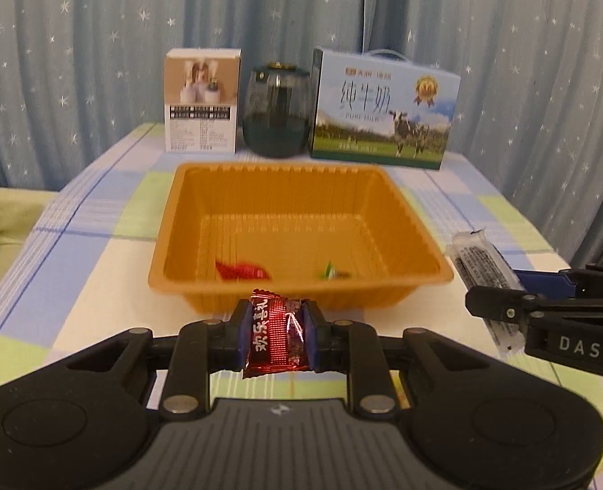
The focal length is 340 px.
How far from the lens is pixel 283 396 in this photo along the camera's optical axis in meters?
0.257

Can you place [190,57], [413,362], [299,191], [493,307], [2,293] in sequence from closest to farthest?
[413,362], [493,307], [2,293], [299,191], [190,57]

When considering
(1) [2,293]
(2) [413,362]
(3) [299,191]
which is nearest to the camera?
(2) [413,362]

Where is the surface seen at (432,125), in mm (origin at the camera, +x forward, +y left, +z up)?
(596, -262, 230)

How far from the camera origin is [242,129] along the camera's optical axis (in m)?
0.604

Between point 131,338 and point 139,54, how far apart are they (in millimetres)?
821

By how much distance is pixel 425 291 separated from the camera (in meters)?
0.373

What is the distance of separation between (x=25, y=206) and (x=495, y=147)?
1.369 m

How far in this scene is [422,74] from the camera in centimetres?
53.5

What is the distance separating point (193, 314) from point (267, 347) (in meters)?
0.197

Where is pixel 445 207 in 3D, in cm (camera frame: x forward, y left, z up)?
(53.0, -24.4, 6.0)

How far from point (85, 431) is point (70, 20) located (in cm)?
94.0

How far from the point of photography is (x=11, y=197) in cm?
70.5

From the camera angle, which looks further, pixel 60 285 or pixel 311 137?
pixel 311 137

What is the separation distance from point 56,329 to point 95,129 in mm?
729

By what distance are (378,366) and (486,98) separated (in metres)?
0.944

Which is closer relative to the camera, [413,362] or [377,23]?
[413,362]

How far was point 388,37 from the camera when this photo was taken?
0.692 metres

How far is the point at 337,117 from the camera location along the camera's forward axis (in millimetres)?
579

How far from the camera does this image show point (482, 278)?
19.2 cm

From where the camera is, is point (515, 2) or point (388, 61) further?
point (515, 2)

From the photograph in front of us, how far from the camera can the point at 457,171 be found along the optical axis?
0.671m

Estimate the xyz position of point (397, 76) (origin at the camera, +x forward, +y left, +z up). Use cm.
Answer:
(53.7, -17.9, 30.2)
